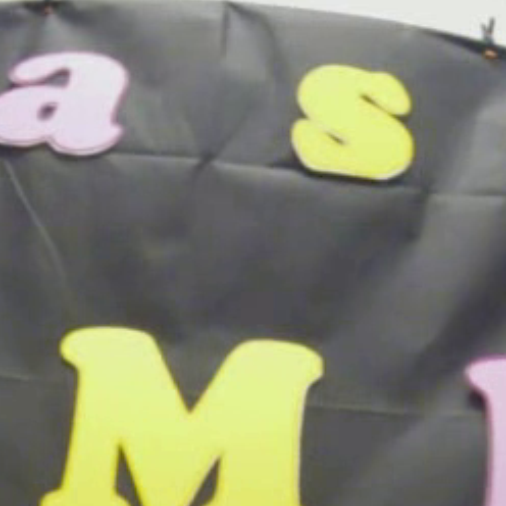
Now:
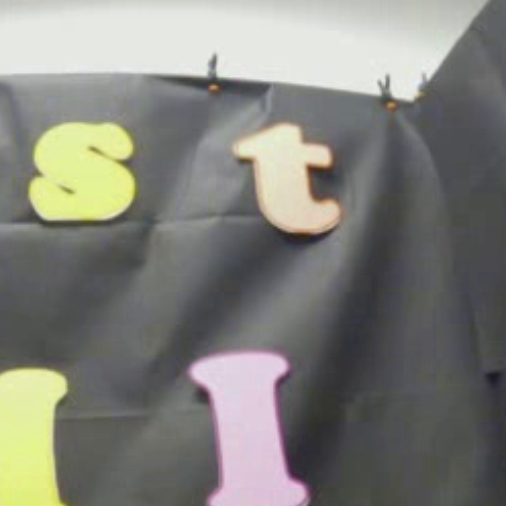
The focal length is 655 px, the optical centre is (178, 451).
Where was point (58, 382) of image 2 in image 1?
[312, 362]
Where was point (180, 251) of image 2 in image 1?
[459, 230]
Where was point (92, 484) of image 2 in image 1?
[339, 489]
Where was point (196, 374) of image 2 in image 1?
[474, 376]
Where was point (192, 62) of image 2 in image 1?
[465, 23]
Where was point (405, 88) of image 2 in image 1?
out of view
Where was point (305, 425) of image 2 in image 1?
out of view
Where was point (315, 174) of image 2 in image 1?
out of view
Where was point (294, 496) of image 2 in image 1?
out of view
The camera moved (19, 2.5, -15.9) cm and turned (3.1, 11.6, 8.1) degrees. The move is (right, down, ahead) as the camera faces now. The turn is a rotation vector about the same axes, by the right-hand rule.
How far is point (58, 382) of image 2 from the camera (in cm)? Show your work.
Match in image 1: (312, 362)
Lens distortion: too large to triangulate
Depth: about 107.0 cm
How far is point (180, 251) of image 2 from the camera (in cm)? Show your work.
Match in image 1: (459, 230)
Lens distortion: too large to triangulate
Depth: about 115.3 cm
